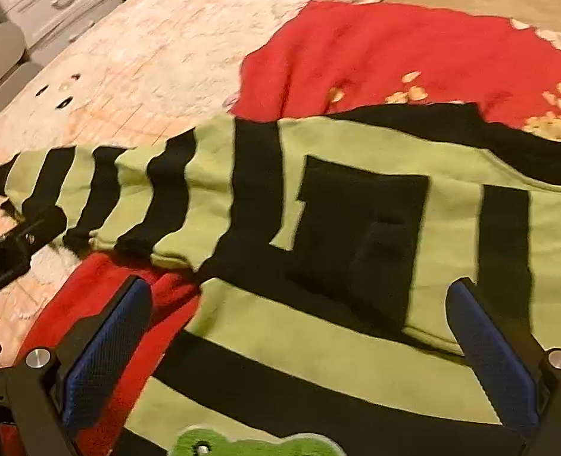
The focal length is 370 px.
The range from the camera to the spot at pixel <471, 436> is 0.159 meters.
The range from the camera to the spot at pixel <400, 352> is 0.204 meters.
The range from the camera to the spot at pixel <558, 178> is 0.231 meters.
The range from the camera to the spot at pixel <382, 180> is 0.249 meters.
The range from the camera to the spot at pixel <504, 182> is 0.247 meters.
